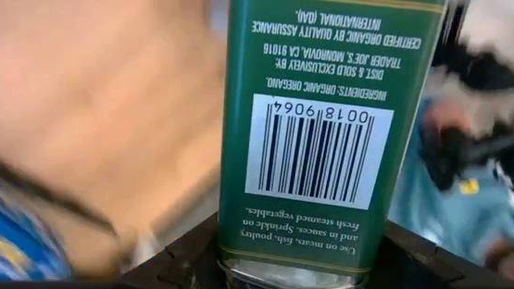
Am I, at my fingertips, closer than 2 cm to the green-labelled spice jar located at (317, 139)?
Nope
